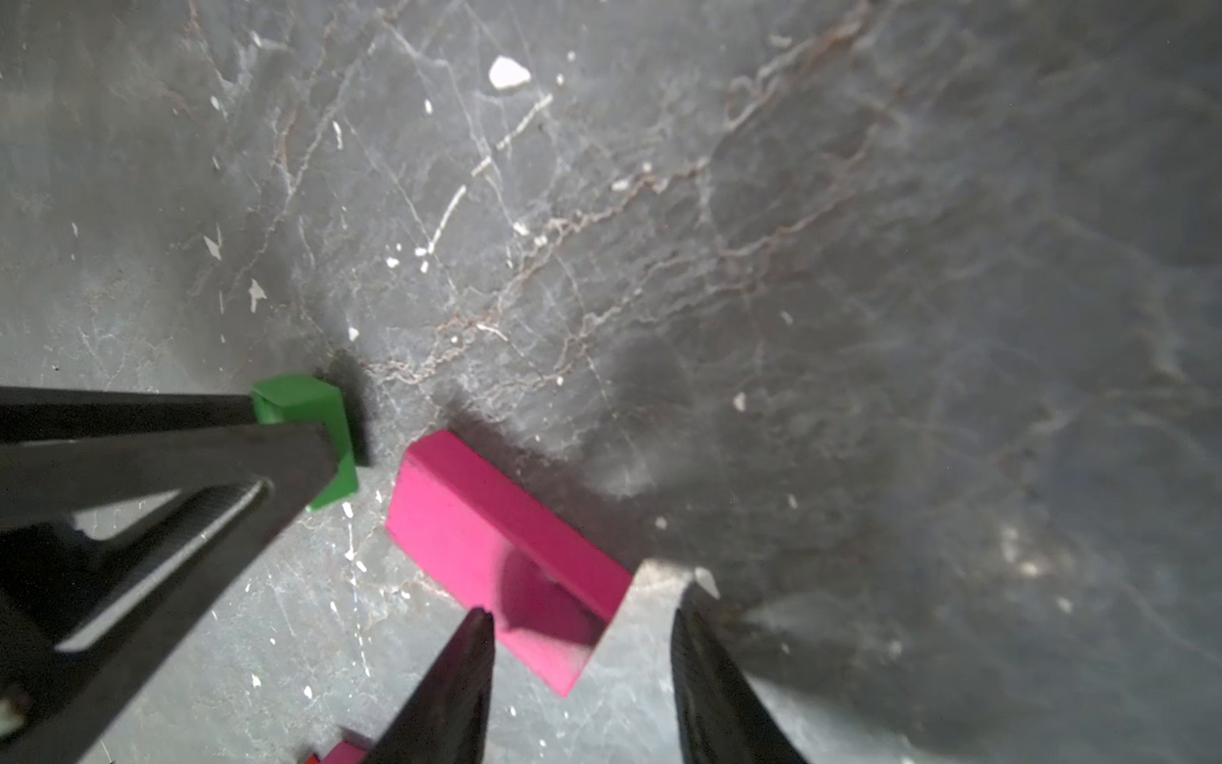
Do you know how wide the pink block at x=481, y=537 is? Don't use digits.
Answer: three centimetres
Give an estimate of the overall length of the pink block at x=481, y=537. Don't use digits.
Answer: six centimetres
